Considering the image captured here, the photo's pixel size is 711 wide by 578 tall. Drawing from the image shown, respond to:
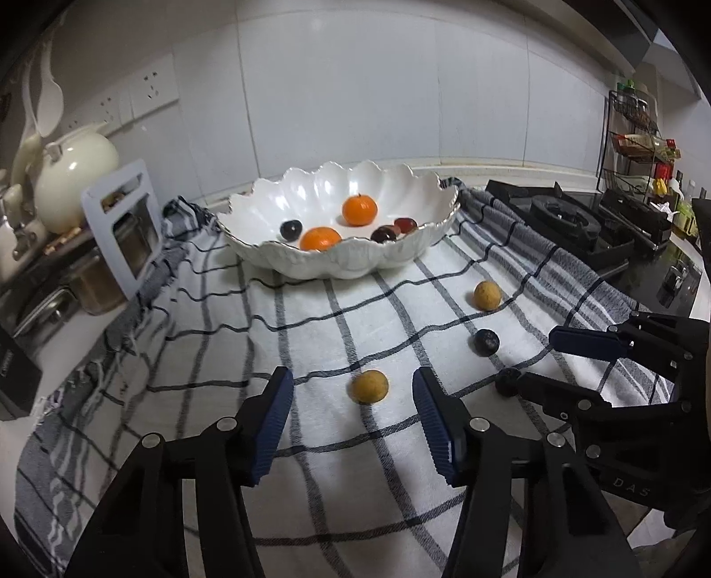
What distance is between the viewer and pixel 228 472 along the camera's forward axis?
55mm

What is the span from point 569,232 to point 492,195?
0.12 m

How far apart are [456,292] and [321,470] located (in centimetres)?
19.8

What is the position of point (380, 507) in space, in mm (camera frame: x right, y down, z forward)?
(16, 116, 122)

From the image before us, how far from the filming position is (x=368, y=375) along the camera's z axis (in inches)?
6.83

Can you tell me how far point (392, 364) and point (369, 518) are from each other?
11.2 cm

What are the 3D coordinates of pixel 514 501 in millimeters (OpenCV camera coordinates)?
(98, 120, 109)

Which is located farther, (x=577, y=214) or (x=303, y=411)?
(x=577, y=214)

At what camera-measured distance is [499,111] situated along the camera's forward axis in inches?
16.28

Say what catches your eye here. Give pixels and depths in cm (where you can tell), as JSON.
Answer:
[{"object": "cream teapot", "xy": [73, 176]}, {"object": "white scalloped bowl", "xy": [285, 262], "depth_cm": 22.2}, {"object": "spice rack", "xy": [640, 147]}, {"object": "gas stove", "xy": [565, 218], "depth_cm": 29.2}]

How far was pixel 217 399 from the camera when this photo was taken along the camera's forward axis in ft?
0.60

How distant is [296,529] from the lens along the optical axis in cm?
11.2

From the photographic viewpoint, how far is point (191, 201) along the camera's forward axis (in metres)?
0.39

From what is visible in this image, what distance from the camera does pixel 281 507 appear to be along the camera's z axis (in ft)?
0.40

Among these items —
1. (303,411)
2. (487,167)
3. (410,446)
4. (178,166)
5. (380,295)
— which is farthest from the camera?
(487,167)

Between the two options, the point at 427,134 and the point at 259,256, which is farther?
the point at 427,134

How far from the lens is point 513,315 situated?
223 mm

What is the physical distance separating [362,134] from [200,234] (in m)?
0.32
